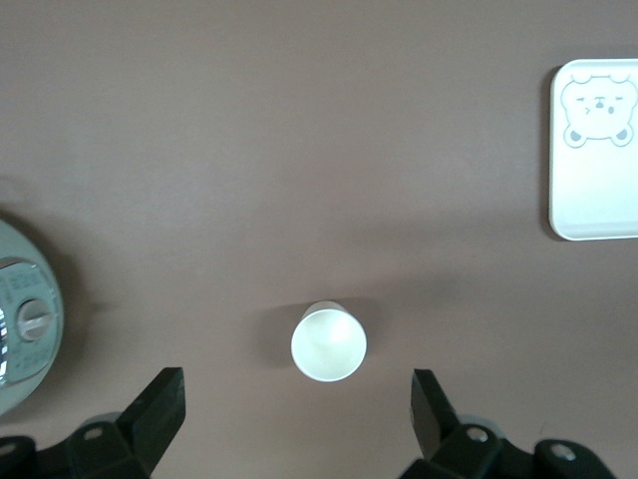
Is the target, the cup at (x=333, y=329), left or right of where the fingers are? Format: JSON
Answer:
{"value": "right"}
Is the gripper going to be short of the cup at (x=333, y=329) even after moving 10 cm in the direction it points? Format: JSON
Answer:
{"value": true}
